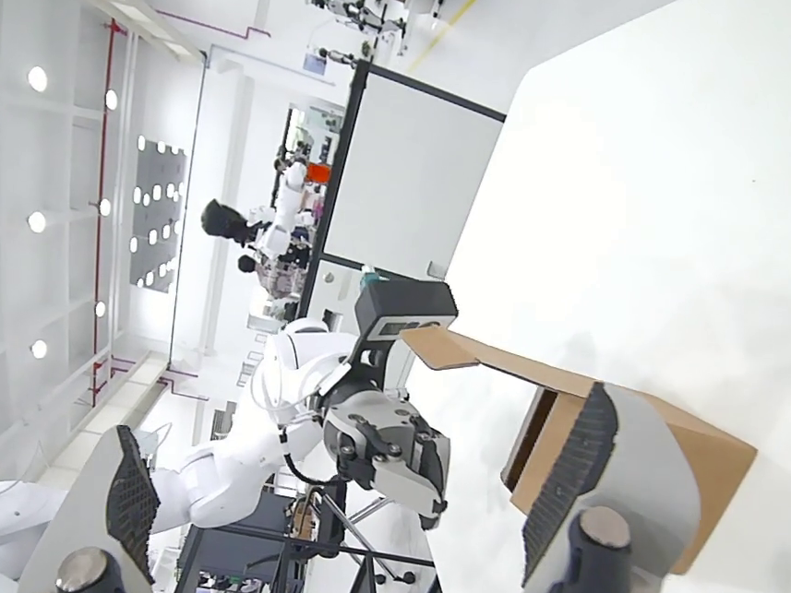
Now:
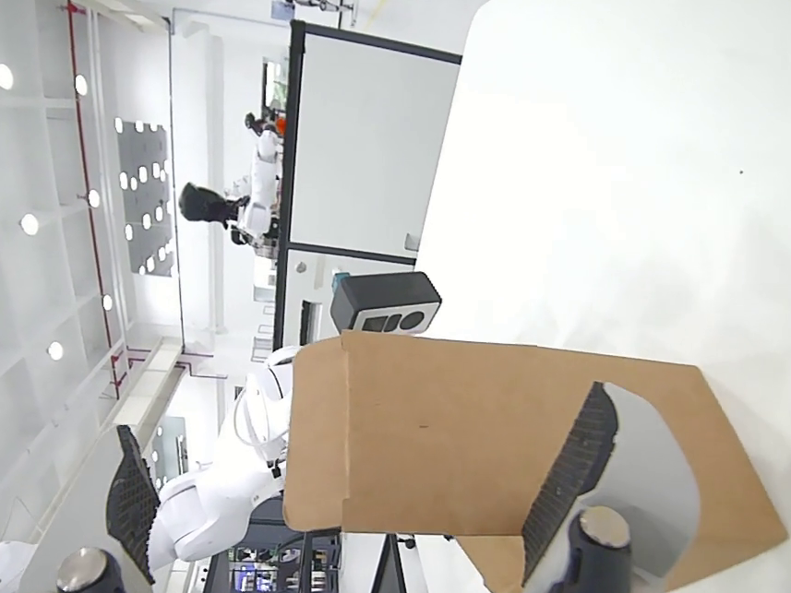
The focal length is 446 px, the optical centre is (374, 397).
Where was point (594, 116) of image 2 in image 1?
[636, 146]
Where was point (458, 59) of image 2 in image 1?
[502, 117]
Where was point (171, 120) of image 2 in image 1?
[193, 146]
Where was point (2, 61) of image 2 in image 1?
[38, 64]
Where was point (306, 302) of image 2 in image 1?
[328, 311]
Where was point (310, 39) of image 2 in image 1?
[371, 77]
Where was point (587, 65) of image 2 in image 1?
[631, 109]
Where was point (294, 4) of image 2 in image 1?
[327, 59]
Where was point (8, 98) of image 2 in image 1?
[38, 99]
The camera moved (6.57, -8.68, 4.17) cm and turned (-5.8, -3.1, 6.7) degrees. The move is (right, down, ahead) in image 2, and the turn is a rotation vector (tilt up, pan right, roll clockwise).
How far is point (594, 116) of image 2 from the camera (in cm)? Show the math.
Same point in image 1: (636, 146)
Lens distortion: too large to triangulate
Estimated depth: about 27.8 cm
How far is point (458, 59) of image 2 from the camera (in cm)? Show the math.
Same point in image 1: (502, 117)
Lens distortion: too large to triangulate
Estimated depth: about 73.3 cm
